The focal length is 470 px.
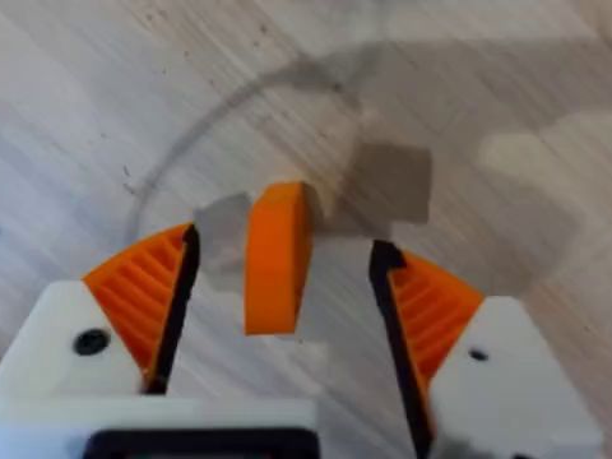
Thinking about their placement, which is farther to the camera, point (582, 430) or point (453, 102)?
point (453, 102)

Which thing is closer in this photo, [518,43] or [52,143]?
[518,43]

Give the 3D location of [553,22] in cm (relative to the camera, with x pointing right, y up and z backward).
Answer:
(11.0, 9.2, -21.3)

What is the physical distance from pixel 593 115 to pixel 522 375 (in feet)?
0.458

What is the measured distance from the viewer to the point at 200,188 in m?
0.252

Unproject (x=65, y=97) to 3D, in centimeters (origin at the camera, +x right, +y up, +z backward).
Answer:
(-12.9, 7.1, -24.3)

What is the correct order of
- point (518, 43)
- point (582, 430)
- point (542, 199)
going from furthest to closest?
point (542, 199) → point (518, 43) → point (582, 430)

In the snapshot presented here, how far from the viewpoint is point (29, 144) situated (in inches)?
9.96

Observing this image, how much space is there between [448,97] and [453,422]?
152mm

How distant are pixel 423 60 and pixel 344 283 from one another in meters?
0.122

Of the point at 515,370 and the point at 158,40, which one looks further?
the point at 158,40

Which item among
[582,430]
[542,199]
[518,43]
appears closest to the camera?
[582,430]

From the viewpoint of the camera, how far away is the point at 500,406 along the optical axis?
0.140 meters

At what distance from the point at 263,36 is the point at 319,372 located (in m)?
0.191

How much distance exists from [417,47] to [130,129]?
0.152m

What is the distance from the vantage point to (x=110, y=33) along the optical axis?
230mm

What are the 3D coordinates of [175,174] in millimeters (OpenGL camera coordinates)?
(-71, 30, -251)

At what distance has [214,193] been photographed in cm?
25.2

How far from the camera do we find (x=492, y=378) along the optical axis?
0.486 feet

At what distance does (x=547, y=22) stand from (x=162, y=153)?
19.5cm

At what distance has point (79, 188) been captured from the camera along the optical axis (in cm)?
25.8

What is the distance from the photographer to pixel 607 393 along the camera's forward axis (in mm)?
269

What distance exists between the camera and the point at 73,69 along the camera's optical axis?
23.8cm
